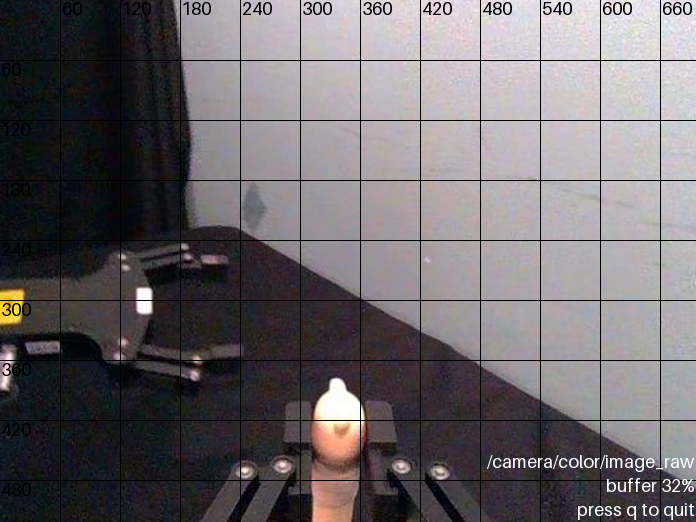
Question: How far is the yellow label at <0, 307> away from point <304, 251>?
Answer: 43.8 cm

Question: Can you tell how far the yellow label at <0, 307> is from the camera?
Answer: 29.7 cm

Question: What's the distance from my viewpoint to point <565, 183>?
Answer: 41.3 cm

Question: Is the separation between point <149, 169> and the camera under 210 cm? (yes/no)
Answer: yes

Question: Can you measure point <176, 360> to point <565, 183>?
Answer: 29.9 cm

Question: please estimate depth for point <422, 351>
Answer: 53.0 cm

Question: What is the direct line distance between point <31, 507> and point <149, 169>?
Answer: 64.9 cm

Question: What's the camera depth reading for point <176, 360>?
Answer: 30.1 cm

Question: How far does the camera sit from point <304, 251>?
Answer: 71.1 cm

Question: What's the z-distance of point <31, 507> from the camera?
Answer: 33.8 cm

